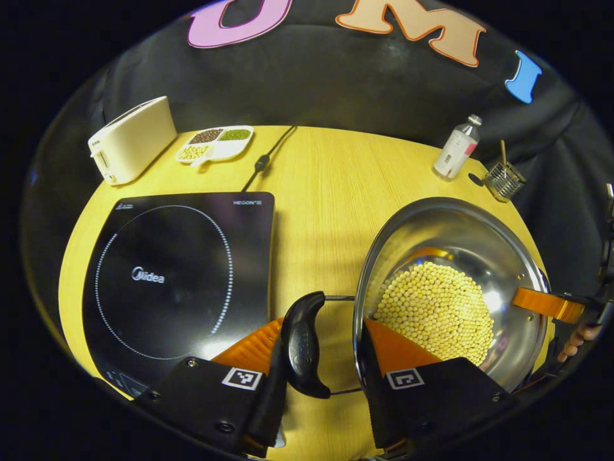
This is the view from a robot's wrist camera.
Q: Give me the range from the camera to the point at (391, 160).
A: 38.6 cm.
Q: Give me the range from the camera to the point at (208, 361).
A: 6.8 cm.
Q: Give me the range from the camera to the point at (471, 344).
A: 14.0 cm.
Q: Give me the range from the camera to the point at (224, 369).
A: 6.4 cm.
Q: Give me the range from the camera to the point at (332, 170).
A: 34.5 cm.
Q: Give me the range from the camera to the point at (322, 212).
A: 28.6 cm.
